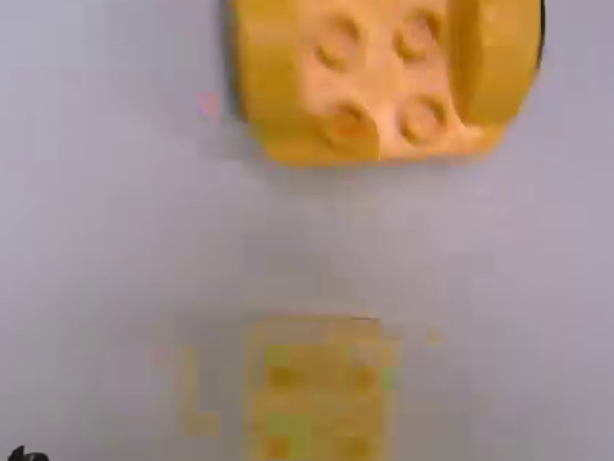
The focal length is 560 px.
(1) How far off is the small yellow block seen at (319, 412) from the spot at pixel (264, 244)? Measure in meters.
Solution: About 0.041 meters apart.
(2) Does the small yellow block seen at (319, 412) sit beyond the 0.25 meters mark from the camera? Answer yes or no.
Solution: No.
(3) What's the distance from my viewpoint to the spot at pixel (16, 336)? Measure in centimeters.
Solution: I'd estimate 13.7 centimeters.
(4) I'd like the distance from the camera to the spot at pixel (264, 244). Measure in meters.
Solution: 0.135 meters or so.
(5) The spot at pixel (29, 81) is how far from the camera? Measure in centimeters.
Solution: Close to 13.0 centimeters.
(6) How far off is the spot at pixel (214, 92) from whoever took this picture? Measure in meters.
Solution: It's roughly 0.131 meters from the lens.
